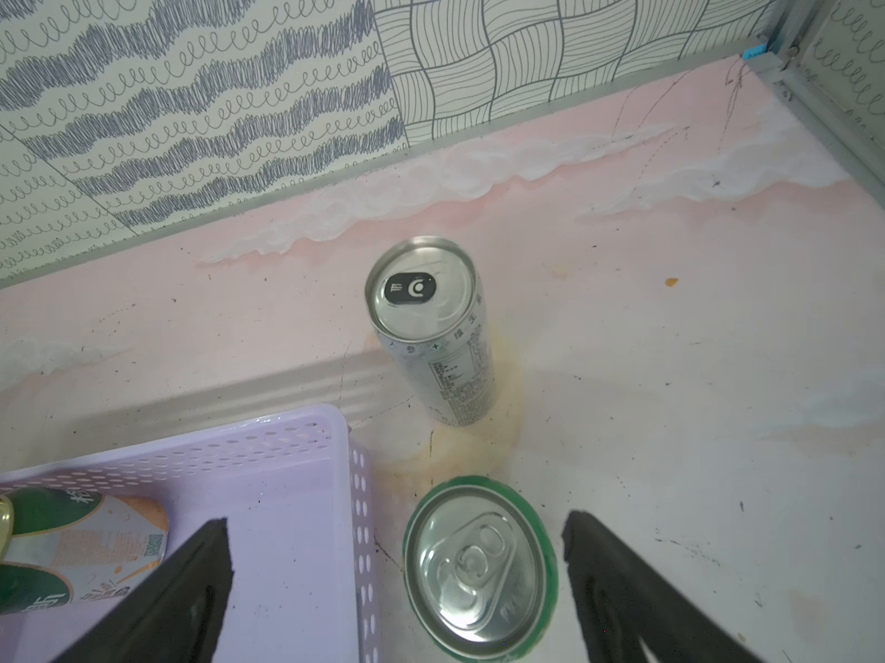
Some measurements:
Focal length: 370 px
Q1. From the camera's view, does the dark green gold-topped can at <17, 550> add to the count of things on the gripper's right side?
A1. no

Q2. If a robot misplaced the dark green gold-topped can at <17, 550> onto the bright green can at <480, 564>'s location, which direction in the image fixes it, left or right?
A2. left

